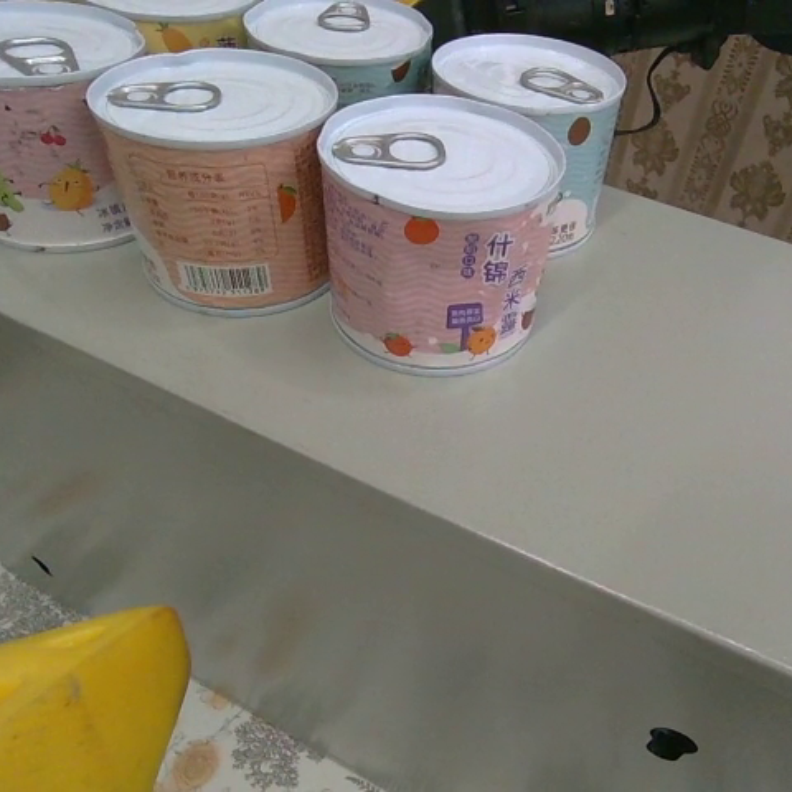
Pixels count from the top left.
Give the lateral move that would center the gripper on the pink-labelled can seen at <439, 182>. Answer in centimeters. left: 1.8 cm
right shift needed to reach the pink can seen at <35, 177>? no
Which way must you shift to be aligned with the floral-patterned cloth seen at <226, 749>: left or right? left
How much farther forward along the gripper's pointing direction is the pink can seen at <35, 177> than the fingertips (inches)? 6.2 in
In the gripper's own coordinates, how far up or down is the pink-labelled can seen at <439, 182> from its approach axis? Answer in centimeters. up: 4.7 cm
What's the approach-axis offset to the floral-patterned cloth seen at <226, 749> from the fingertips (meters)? 0.216 m
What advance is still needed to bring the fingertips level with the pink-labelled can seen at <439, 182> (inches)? 4.9 in
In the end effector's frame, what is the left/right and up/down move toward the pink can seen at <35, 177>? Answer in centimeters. left: 15.9 cm, up: 4.5 cm
